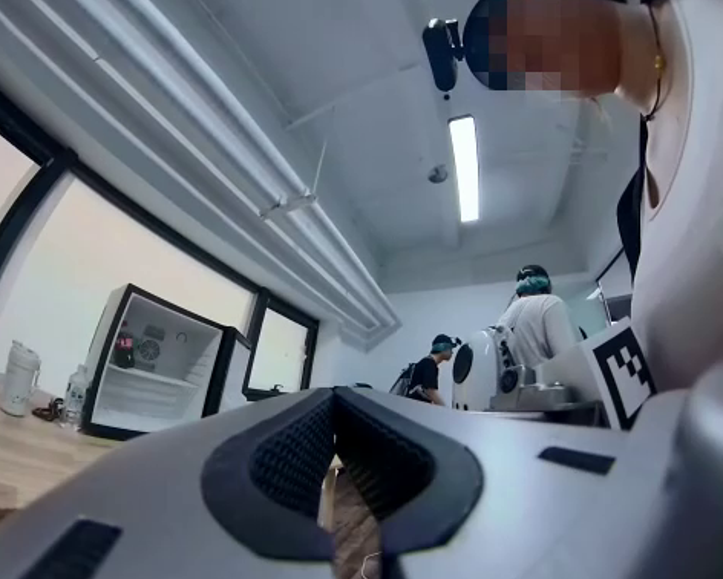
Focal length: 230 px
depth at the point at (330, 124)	1.921m
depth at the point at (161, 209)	0.976m
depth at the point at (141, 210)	0.958m
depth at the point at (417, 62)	1.364m
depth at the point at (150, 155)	0.785m
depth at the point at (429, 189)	2.682m
